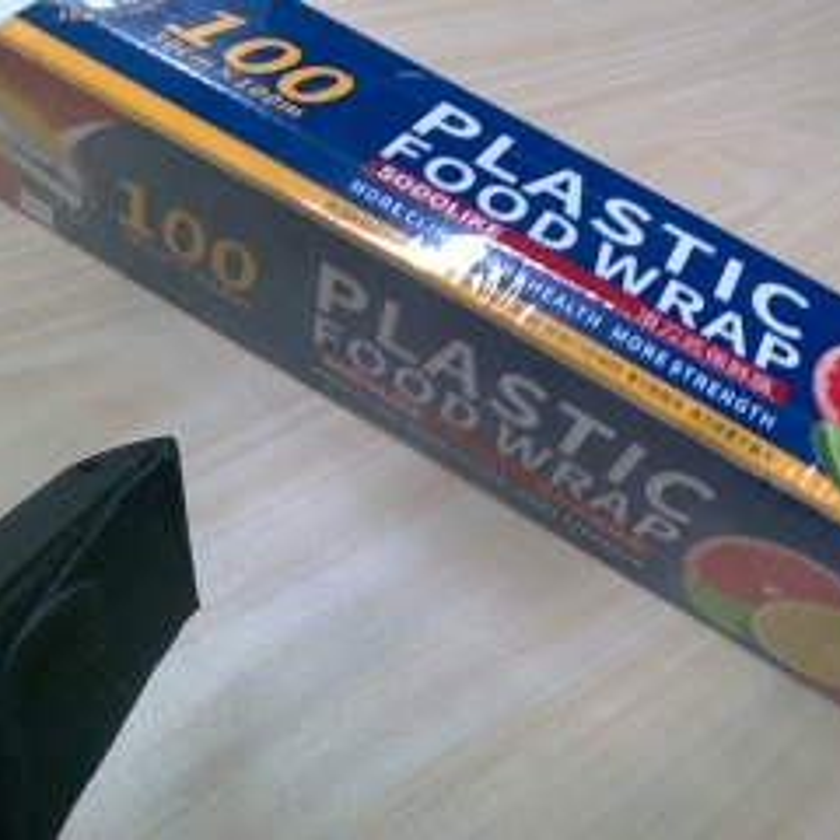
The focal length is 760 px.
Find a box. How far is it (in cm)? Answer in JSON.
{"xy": [582, 344], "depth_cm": 12.7}
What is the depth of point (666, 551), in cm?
15.1
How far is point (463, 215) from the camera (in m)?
0.135
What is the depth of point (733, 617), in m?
0.157
